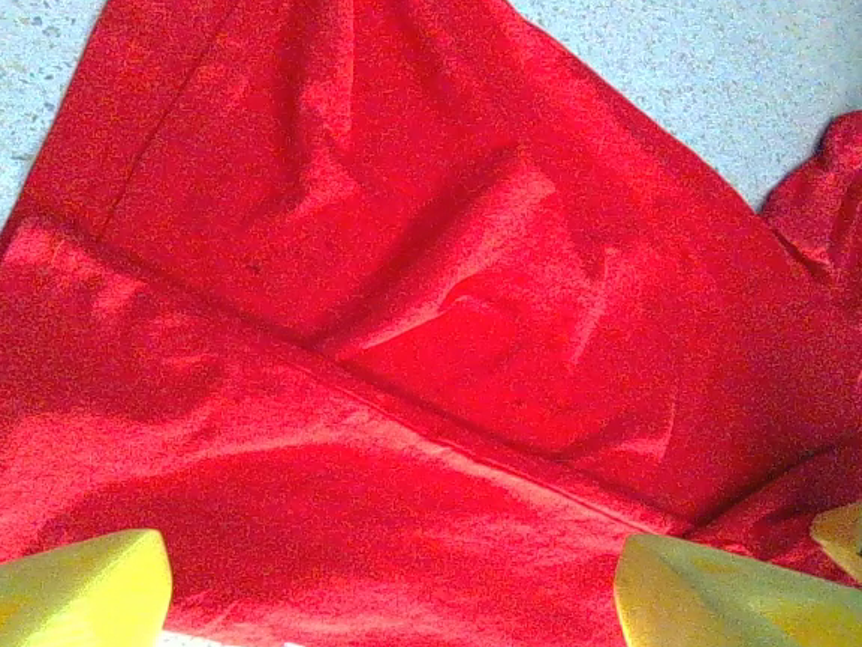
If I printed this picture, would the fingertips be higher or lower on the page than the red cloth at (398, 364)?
lower
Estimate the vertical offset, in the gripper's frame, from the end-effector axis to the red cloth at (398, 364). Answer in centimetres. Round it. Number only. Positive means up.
-6
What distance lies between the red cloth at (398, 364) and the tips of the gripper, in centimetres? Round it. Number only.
18
